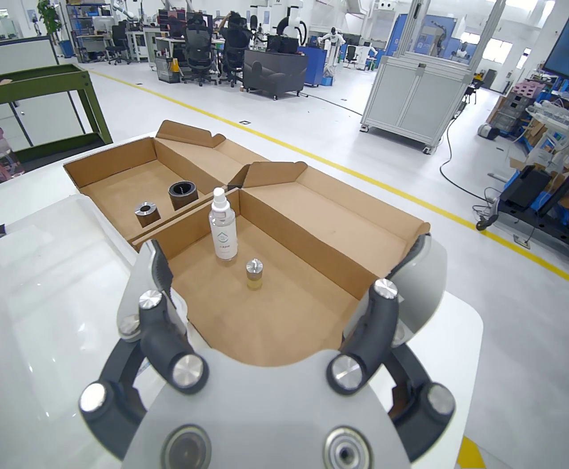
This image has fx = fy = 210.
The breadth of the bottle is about 3.8 cm.
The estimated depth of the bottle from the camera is 32.6 cm.
